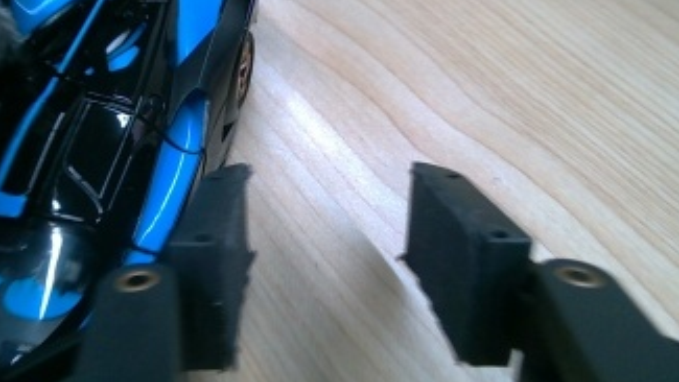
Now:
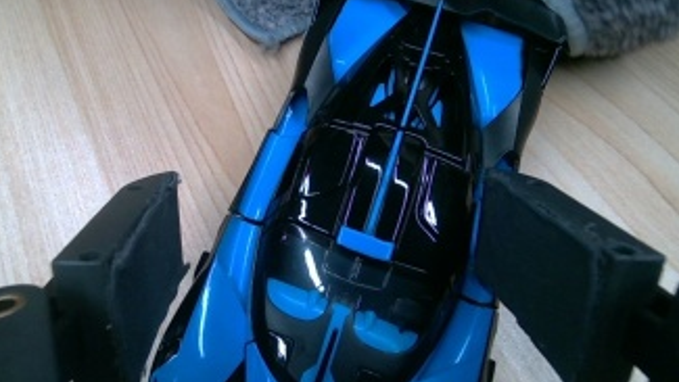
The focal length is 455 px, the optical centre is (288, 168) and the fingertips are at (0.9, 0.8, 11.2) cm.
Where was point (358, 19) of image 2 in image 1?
out of view
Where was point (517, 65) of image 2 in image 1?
[217, 4]
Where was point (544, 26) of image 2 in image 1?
out of view
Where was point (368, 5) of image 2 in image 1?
out of view
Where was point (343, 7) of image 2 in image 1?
out of view
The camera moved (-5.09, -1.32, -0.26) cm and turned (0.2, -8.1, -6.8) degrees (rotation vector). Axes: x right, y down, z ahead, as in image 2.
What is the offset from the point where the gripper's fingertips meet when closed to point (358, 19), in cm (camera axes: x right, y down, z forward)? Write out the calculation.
Match in image 1: out of view, so can't triangulate
Depth: about 11.3 cm
Right of the camera = (x - centre x) * depth / focal length = (358 - 288) * 11.3 / 455 = 1.7 cm
Down from the camera = (y - centre y) * depth / focal length = (19 - 168) * 11.3 / 455 = -3.7 cm
Offset = (right, down, depth) - fingertips = (1.7, -3.7, 11.3) - (0.9, 0.8, 11.2) = (0.8, -4.5, 0.1) cm
Between the fingers? no
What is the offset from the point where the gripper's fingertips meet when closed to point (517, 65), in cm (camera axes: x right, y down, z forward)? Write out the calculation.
Match in image 1: (217, 4)
Lens distortion: small
With the camera's turn undone = (217, 4) rotated by (-0.2, 8.1, 6.8) degrees = (301, 4)
Parallax in x = 301 - 517 = -216 px
Pixels from centre = 301 - 288 = 13 px
Depth = (focal length * move right - pixels from centre * move ahead) / parallax = (455 * (-5.09) - 13 * (-0.26)) / (-216) = (-2315.95 - (-3.38)) / (-216) = -2312.57 / (-216) = 10.7 cm
Right of the camera = (x - centre x) * depth / focal length = (517 - 288) * 10.7 / 455 = 5.4 cm
Down from the camera = (y - centre y) * depth / focal length = (65 - 168) * 10.7 / 455 = -2.4 cm
Offset = (right, down, depth) - fingertips = (5.4, -2.4, 10.7) - (0.9, 0.8, 11.2) = (4.5, -3.2, -0.5) cm
Between the fingers? no
